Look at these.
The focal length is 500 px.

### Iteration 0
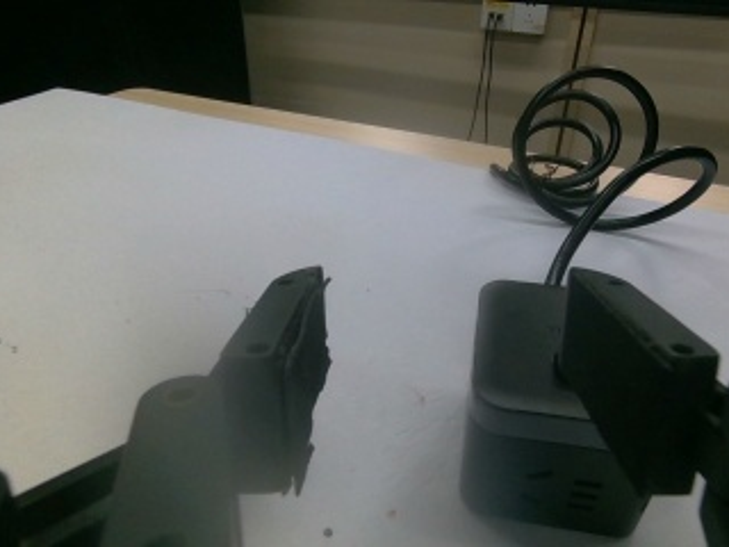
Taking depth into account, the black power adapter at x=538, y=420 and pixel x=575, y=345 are 4 cm apart.
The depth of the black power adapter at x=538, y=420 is 13 cm.
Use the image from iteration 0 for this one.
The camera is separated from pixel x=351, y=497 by 17 cm.

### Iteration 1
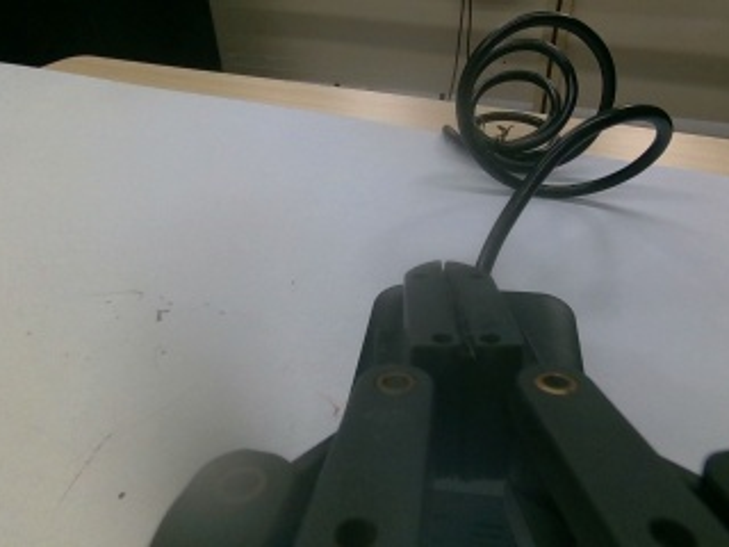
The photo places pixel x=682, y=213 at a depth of 26 cm.
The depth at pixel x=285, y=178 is 33 cm.
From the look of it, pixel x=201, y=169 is 34 cm from the camera.

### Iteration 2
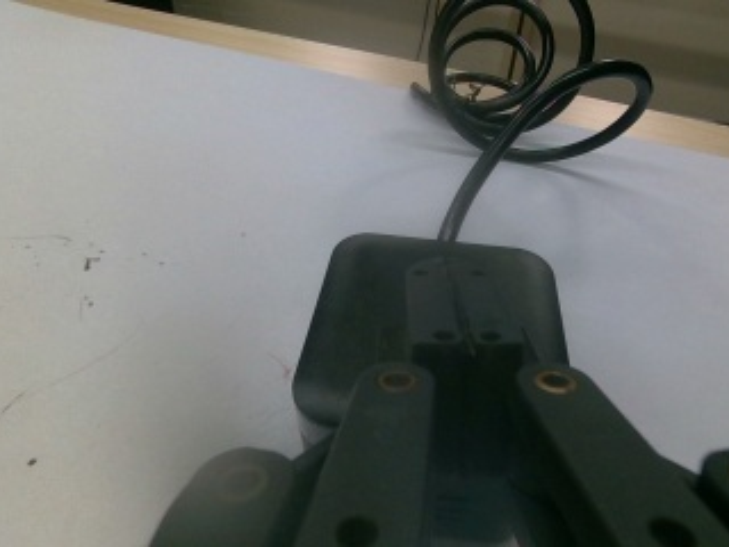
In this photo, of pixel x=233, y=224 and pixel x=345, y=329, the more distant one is pixel x=233, y=224.
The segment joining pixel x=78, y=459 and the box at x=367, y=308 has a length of 11 cm.
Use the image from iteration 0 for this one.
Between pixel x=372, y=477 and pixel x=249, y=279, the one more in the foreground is pixel x=372, y=477.
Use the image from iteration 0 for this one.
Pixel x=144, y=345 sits 24 cm from the camera.
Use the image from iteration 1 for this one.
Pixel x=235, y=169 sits 34 cm from the camera.
